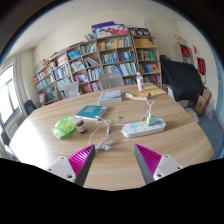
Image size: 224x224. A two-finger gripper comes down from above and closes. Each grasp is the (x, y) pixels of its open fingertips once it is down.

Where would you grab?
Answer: [[73, 126], [85, 120]]

